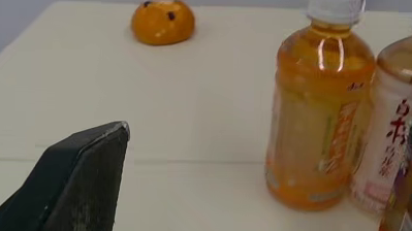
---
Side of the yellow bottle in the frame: right.
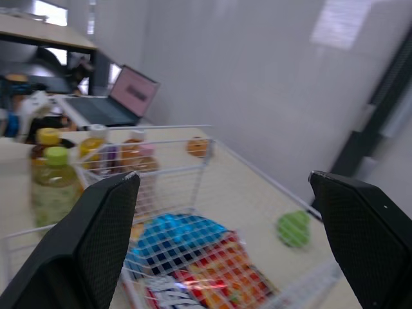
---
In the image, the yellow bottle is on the left.
